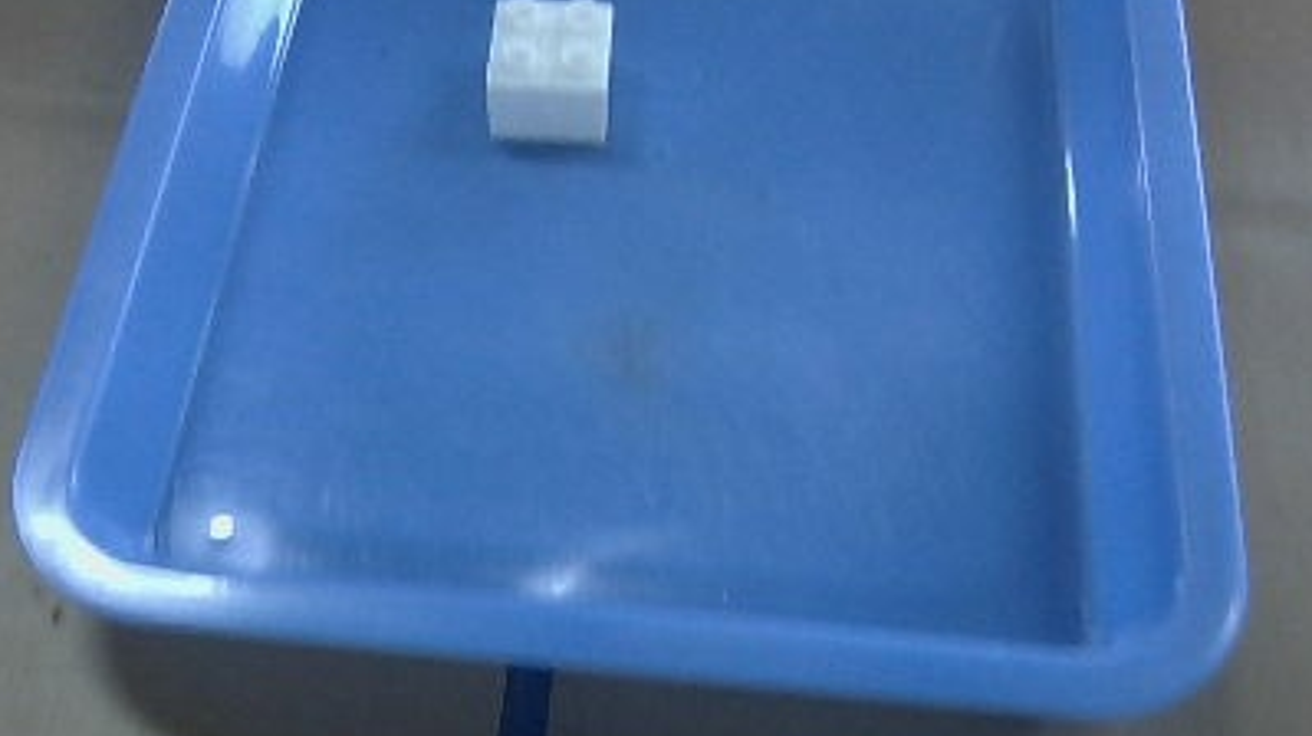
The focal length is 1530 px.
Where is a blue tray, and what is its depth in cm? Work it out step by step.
Pixel: (810, 389)
Endpoints: (87, 257), (1208, 257)
Size in the image = 1208 - 87 = 1121 px
Physical size ≈ 26.4 cm
Depth = focal length · physical size / size in the image = 1530 · 26.4 / 1121 = 36.0 cm
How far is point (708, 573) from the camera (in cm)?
35.3
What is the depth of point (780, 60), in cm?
43.3
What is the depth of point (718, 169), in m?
0.41
